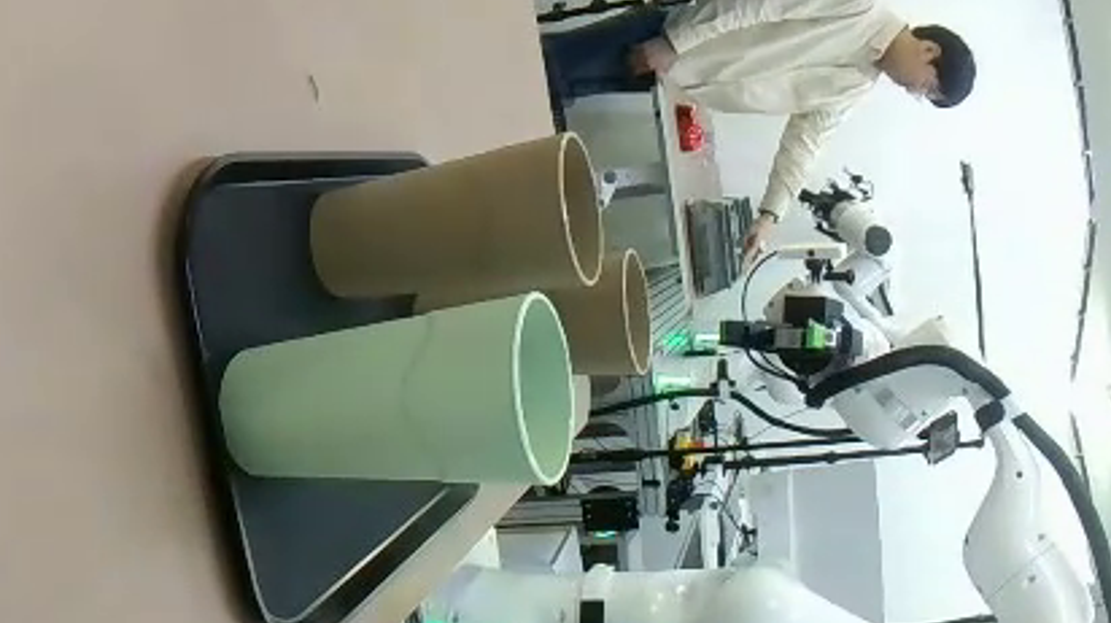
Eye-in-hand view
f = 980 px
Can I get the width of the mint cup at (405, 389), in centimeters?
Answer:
7.3 centimeters
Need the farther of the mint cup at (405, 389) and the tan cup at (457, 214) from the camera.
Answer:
the tan cup
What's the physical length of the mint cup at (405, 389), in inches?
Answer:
6.8 inches
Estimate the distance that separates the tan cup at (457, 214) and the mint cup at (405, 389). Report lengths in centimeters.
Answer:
13.8 centimeters
